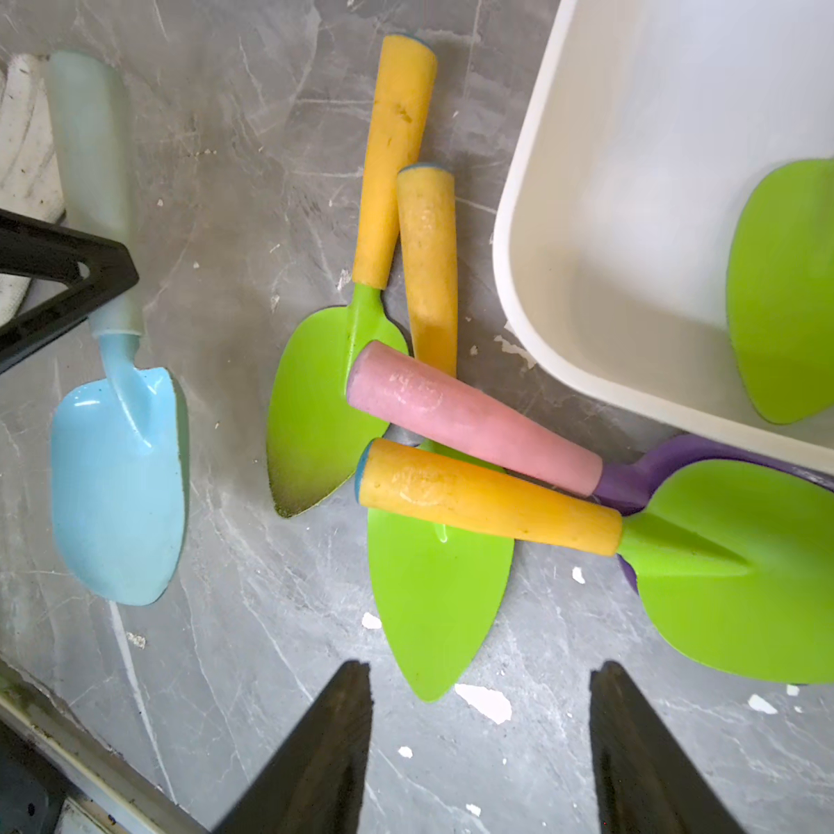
How far do I need to slide sideways to line up with the pink handle at (399,389) (inches)?

Left: 1.0 inches.

Which way to the yellow handle at (404,82) from the tool tip, left or right?

Left.

My hand camera: how far up or down to the pink handle at (399,389) from my aim (inches)?

Up: 0.8 inches.

How far forward is the pink handle at (399,389), measured from the fingertips along where the gripper points (inches)?

3.7 inches.

How far away does the yellow handle at (404,82) sit from the point where this was shot (inches)?

8.1 inches.

Wrist camera view: which way, up or down, to aim the gripper at the yellow handle at (404,82)?

Up.

